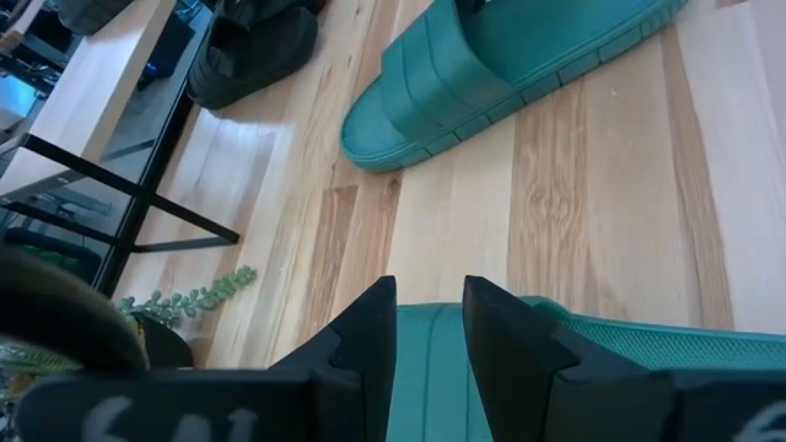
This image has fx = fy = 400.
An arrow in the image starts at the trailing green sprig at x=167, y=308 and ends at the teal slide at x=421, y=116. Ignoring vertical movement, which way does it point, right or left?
Right.
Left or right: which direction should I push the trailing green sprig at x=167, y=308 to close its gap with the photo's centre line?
Right.
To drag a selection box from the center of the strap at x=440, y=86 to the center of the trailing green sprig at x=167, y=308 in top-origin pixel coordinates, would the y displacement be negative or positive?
Positive.
